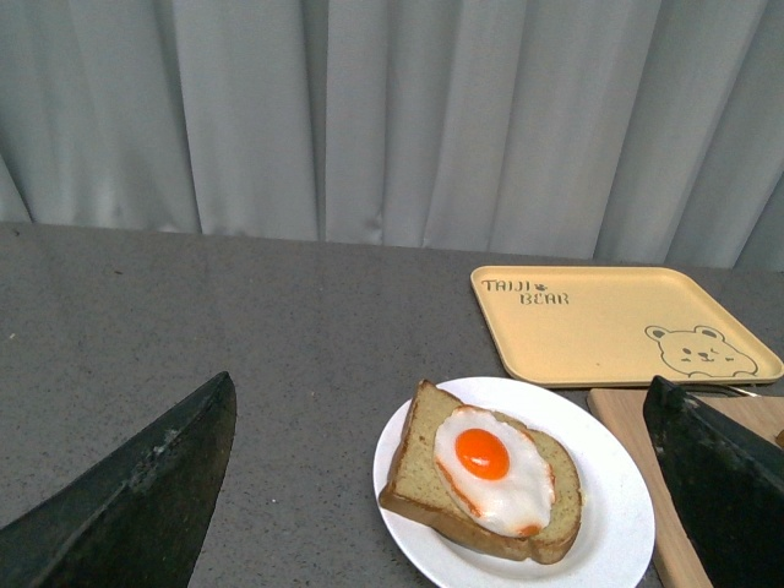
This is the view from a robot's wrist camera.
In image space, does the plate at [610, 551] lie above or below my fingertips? below
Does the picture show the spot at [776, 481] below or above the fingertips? below
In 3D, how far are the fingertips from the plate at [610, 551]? 30.5 cm
